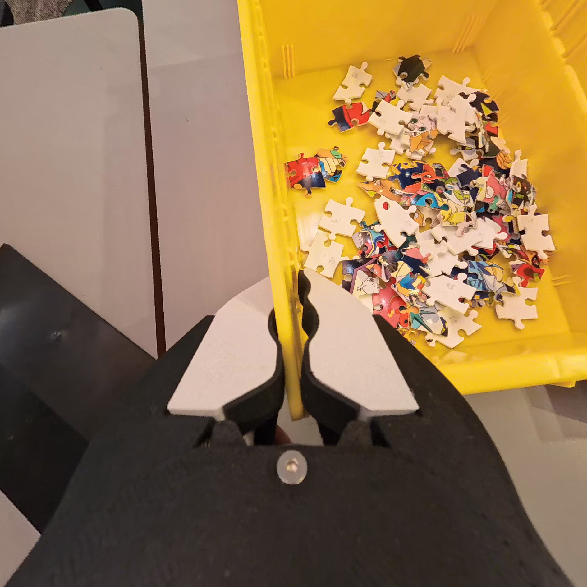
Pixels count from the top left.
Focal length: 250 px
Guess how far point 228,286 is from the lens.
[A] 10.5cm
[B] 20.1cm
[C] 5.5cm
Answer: B
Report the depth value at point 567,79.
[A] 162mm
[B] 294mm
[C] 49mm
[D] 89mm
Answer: A
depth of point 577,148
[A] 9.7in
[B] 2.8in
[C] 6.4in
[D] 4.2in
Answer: C
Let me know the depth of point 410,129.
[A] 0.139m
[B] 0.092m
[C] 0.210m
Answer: C
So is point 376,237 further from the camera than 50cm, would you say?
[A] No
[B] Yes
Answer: A
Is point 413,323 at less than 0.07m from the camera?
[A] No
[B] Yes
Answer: A
